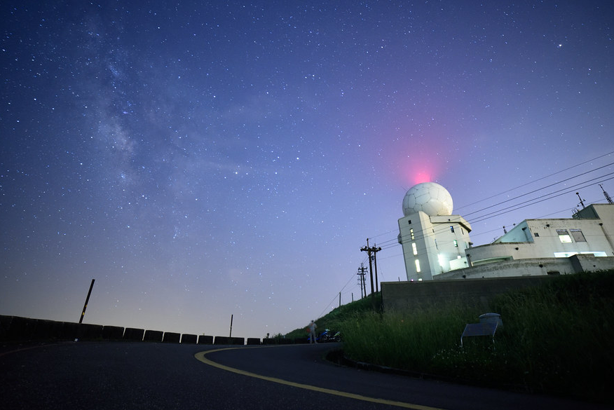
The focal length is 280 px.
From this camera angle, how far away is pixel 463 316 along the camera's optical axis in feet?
29.7

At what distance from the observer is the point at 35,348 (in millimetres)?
5852

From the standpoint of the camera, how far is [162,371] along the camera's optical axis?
4196 mm

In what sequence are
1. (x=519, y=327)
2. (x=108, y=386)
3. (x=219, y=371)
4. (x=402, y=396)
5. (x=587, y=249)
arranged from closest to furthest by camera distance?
(x=108, y=386)
(x=402, y=396)
(x=219, y=371)
(x=519, y=327)
(x=587, y=249)

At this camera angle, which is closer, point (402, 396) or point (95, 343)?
point (402, 396)

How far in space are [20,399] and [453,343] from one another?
8292 millimetres

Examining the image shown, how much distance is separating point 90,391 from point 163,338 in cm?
1407

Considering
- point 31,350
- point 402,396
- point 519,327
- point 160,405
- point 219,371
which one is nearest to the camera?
point 160,405

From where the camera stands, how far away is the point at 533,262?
95.6 feet

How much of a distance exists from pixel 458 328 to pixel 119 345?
999 cm

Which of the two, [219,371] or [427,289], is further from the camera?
[427,289]

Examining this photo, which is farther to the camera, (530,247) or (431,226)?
(431,226)

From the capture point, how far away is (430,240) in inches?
1569

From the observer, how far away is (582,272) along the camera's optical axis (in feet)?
48.1

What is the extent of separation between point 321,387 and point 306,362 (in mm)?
4156

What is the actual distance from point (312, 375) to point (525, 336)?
5043 millimetres

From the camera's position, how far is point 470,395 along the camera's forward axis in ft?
13.2

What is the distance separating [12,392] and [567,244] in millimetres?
46064

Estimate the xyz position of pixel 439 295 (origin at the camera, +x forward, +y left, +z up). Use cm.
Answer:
(1546, -722, -500)

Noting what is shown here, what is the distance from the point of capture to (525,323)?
715cm

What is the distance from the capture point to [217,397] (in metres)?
2.88

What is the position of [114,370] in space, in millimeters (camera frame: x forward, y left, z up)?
(3885, 2811, -2426)

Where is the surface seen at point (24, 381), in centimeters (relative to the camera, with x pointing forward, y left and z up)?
(281, 303, -190)
